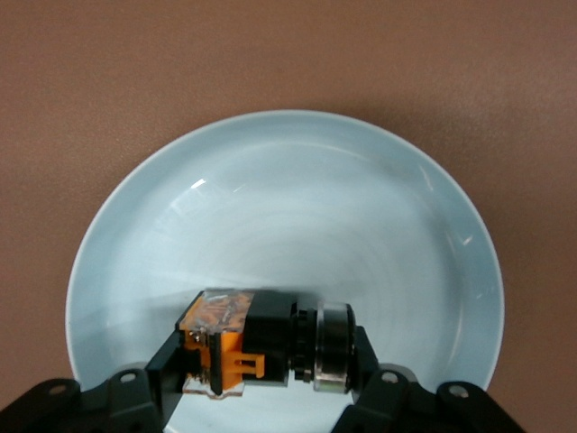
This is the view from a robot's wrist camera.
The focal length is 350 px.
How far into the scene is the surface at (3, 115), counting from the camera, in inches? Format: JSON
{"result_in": 5.7}
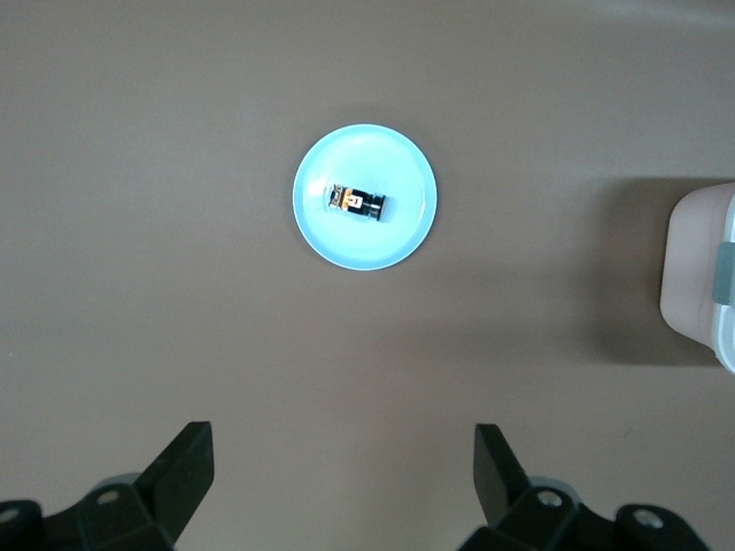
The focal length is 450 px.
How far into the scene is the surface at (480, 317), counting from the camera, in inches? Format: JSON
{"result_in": 24.1}
